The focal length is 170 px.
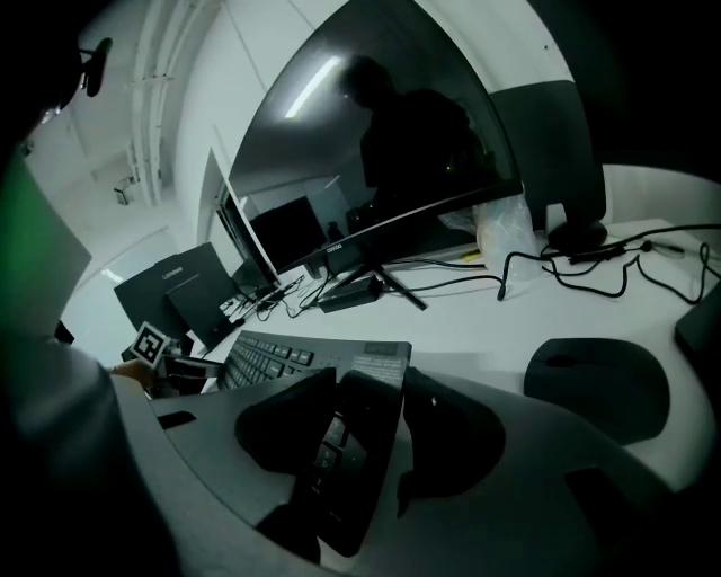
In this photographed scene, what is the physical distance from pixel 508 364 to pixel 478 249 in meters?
0.224

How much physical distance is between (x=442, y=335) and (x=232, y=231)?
1925 millimetres

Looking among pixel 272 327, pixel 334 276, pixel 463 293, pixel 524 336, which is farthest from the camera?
pixel 334 276

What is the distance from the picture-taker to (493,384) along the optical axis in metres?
0.104

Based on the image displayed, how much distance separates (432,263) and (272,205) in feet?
1.263

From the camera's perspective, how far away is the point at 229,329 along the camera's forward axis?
614 millimetres

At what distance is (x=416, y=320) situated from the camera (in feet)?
0.697

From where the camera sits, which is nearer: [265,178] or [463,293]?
[463,293]

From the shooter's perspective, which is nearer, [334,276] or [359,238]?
[359,238]

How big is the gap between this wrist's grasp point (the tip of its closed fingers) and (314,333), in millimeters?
221

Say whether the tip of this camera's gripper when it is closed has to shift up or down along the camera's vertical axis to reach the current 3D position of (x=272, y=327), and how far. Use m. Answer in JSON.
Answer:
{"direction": "down", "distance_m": 0.062}

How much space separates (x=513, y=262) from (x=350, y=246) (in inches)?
9.98

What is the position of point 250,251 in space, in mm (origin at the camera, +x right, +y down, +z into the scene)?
(-1091, -324, 1384)

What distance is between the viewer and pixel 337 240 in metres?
0.314

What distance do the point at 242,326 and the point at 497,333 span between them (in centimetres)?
82.1

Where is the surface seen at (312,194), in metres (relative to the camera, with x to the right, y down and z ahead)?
(-0.101, -0.169, 0.281)

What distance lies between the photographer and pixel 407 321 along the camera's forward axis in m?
0.219

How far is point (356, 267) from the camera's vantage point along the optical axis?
1.535 ft

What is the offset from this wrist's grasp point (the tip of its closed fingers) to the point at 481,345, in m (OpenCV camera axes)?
(0.114, 0.002, 0.032)

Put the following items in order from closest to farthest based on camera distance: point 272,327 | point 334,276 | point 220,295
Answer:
point 272,327 < point 334,276 < point 220,295

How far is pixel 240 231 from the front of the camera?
1.326 metres

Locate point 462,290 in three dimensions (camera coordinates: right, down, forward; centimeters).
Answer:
(12.9, 0.5, 21.6)

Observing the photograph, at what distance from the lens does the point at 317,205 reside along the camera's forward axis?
29.1 cm

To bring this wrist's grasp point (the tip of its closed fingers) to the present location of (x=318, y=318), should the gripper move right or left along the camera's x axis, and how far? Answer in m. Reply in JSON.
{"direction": "left", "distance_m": 0.099}

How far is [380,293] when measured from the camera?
0.316 meters

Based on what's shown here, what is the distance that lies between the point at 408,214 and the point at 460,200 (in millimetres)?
71

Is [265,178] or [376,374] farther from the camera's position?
[265,178]
